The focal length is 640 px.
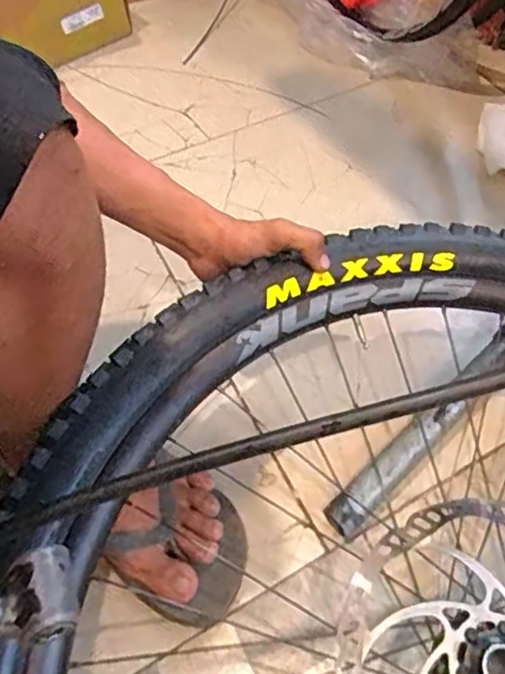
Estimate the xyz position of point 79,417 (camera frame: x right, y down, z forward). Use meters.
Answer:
(-0.125, 0.057, 0.506)

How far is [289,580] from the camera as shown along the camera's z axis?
0.582 meters

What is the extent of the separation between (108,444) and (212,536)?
0.484 feet

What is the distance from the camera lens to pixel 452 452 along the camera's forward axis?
62.9cm

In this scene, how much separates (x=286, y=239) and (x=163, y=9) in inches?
32.97

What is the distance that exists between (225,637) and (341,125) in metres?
0.721

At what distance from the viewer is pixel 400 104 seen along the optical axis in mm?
969

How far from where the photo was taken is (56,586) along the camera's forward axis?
0.328m

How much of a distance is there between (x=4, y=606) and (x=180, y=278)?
0.517 meters

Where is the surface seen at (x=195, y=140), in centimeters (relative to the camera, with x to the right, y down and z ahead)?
(-8.1, -29.7, 94.5)

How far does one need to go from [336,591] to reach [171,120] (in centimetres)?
71.1

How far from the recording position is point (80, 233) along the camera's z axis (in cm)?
33.4

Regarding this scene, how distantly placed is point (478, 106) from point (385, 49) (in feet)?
0.609

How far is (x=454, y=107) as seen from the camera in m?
0.935

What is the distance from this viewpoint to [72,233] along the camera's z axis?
12.84 inches

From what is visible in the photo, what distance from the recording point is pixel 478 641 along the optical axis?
0.415 metres

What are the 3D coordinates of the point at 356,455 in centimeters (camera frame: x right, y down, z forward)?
(11.0, 11.9, 66.6)

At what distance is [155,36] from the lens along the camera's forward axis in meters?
1.120
